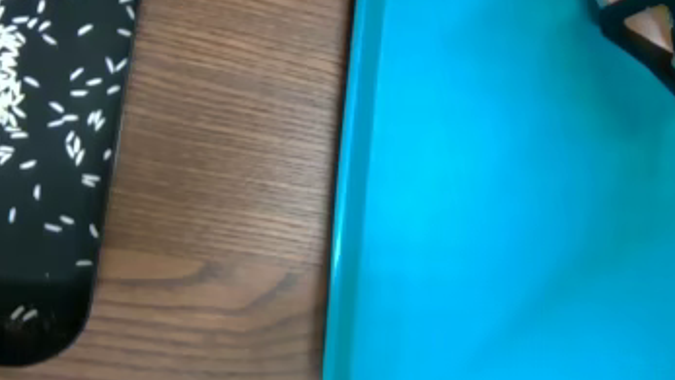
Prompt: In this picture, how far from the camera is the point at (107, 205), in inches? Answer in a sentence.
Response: From where the picture was taken, the point at (107, 205) is about 11.7 inches away.

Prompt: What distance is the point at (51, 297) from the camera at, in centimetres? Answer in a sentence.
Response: The point at (51, 297) sits 29.9 centimetres from the camera.

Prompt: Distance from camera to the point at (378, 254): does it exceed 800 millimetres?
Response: No.

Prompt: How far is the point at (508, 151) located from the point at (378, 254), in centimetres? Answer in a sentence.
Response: Going straight from the point at (508, 151) to the point at (378, 254) covers 8.8 centimetres.

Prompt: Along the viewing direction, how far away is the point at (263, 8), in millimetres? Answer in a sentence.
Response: Seen from the camera, the point at (263, 8) lies at a depth of 315 millimetres.

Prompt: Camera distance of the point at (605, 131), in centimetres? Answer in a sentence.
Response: The point at (605, 131) is at a depth of 33.6 centimetres.

